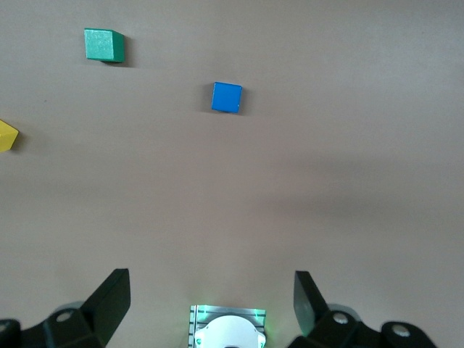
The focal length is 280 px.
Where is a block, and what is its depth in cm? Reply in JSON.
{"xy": [104, 43], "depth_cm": 47.6}
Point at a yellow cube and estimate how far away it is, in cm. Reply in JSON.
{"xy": [9, 133], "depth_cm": 54.6}
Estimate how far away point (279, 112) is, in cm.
56.6
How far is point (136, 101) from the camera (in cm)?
55.6
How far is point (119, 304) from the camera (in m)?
0.138
